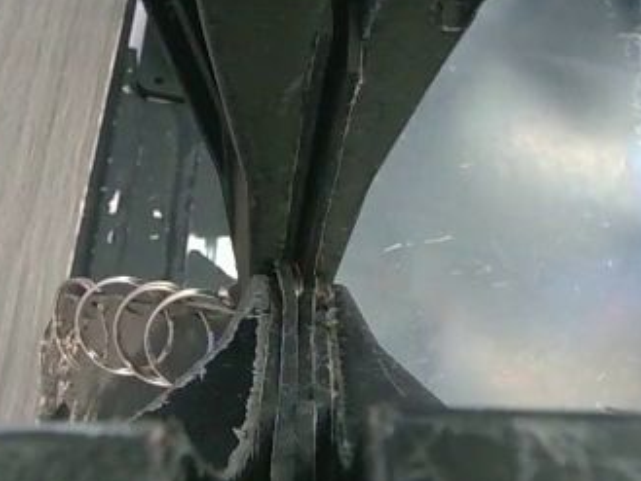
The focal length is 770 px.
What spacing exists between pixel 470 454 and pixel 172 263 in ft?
1.524

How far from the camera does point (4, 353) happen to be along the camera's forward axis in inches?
17.00

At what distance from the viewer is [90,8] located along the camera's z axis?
1.831 ft

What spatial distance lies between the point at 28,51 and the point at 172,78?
3.96 inches

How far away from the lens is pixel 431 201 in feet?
1.893

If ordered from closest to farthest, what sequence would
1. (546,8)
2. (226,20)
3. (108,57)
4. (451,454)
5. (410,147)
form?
(451,454) < (226,20) < (108,57) < (410,147) < (546,8)

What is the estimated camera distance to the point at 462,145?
613 millimetres

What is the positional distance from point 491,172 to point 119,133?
29.0 cm

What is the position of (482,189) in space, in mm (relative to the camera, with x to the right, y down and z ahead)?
(126, -40, 598)

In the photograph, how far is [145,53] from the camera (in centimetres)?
54.7

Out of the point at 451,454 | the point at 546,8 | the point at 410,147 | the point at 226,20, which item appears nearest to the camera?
the point at 451,454

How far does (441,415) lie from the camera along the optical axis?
0.036 m

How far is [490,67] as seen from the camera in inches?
26.23

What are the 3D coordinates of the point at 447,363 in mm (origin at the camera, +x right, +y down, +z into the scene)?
(85, 82, 519)

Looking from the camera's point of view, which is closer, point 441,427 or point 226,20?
point 441,427

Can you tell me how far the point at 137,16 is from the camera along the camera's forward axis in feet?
1.858

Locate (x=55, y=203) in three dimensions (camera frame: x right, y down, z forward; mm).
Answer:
(-167, -24, 481)

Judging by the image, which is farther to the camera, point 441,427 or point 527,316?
point 527,316

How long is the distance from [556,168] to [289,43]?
567mm

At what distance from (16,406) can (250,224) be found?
1.108 ft

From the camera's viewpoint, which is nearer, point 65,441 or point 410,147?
point 65,441

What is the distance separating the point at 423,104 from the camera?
619 millimetres

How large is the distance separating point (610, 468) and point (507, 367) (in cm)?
51.9
